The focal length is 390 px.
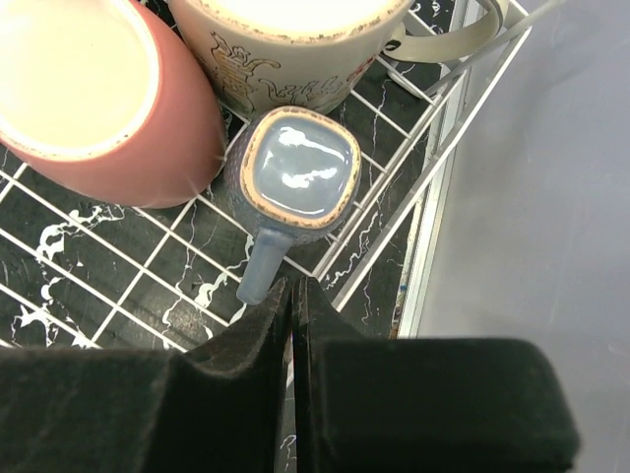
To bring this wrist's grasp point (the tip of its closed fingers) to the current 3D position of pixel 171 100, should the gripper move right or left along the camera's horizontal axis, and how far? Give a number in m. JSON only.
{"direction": "left", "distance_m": 0.040}

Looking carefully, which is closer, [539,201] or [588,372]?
[588,372]

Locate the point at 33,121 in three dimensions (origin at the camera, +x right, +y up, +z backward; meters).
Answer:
(-0.085, 0.036, -0.116)

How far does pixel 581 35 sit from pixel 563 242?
0.120 metres

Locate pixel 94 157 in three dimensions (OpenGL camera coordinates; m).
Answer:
(-0.069, 0.026, -0.120)

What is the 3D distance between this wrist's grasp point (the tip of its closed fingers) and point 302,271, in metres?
0.132

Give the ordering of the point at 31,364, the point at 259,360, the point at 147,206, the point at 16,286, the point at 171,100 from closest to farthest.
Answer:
the point at 31,364 < the point at 259,360 < the point at 171,100 < the point at 147,206 < the point at 16,286

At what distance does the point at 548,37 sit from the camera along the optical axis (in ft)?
0.789

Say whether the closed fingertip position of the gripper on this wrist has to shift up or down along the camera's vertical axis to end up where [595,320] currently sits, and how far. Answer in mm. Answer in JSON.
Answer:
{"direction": "down", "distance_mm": 20}

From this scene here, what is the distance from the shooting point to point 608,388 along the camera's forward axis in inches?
6.41

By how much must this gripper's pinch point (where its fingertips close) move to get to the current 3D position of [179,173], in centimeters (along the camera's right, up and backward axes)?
(-5.1, 4.5, -1.7)

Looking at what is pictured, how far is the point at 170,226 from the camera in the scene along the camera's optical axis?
26.6 centimetres

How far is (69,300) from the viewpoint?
260mm

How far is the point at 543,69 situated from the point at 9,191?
1.147 ft

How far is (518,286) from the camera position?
22.8 centimetres

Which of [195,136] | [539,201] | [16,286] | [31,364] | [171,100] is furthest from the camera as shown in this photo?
[16,286]

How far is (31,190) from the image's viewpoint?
0.251m

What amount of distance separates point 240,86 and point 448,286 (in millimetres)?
213

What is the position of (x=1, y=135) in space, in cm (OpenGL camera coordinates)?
(-9.5, 3.2, -11.6)

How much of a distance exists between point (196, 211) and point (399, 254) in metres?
0.151

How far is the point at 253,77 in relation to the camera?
0.149 m

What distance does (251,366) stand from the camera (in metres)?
0.067

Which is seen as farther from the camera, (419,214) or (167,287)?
(419,214)

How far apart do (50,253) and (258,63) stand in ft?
0.690

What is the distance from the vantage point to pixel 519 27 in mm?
173

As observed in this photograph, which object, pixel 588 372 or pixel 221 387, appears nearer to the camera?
pixel 221 387

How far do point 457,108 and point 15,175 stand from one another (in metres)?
0.312
